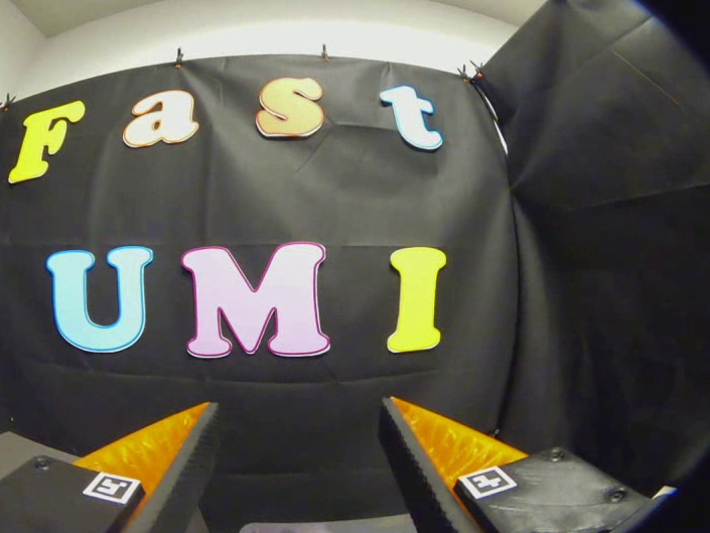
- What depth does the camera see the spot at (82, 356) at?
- ~56.9cm
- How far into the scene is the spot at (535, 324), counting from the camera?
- ~82.2cm
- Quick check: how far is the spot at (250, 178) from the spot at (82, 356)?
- ~68.8cm
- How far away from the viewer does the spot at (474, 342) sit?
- ~83.9cm
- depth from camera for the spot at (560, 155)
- ~69.7cm
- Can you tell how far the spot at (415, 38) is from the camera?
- ~96.8cm
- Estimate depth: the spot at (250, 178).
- ~73.1cm
